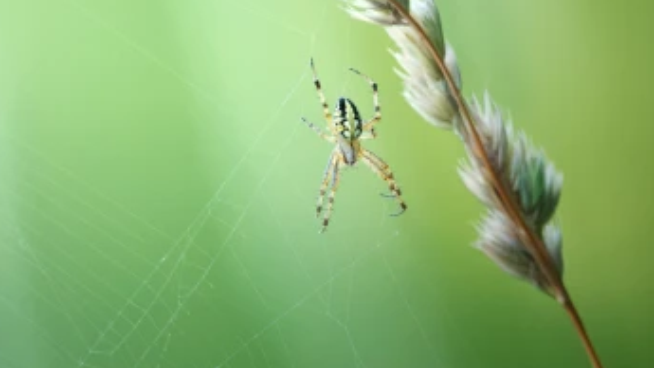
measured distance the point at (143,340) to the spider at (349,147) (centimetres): 3.6
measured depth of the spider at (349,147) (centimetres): 16.3
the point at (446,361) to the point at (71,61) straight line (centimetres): 5.9
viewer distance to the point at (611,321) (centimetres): 15.7
